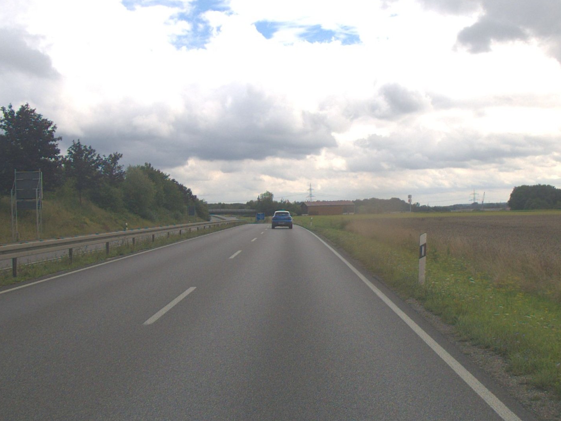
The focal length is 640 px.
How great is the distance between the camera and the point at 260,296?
11.2 m

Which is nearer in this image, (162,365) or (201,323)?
(162,365)

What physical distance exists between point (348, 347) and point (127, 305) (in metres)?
4.56

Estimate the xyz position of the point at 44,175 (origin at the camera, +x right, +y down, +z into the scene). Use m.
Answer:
(-20.09, -2.89, 55.47)

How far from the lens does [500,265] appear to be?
16.7 meters

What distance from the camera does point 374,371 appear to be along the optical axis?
237 inches

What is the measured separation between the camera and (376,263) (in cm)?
1660

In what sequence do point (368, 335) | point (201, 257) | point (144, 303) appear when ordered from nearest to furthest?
point (368, 335)
point (144, 303)
point (201, 257)

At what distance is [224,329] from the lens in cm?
828

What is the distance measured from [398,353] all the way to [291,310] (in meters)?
3.08

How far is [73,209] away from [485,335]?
69.0m

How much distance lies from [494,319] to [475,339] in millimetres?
726

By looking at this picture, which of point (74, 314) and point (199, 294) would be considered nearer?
point (74, 314)

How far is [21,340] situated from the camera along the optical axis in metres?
7.69

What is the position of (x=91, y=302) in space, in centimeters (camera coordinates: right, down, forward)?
(-315, 146, 1082)

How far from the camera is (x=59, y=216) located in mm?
63920

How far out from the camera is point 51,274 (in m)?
16.2

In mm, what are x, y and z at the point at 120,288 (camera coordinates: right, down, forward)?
(-3152, 1463, 12797)

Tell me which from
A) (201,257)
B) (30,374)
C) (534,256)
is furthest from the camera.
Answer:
(201,257)

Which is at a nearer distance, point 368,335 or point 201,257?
point 368,335

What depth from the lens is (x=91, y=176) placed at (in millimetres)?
76741

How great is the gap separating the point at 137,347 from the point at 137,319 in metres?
1.94

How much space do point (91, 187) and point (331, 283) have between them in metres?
67.2
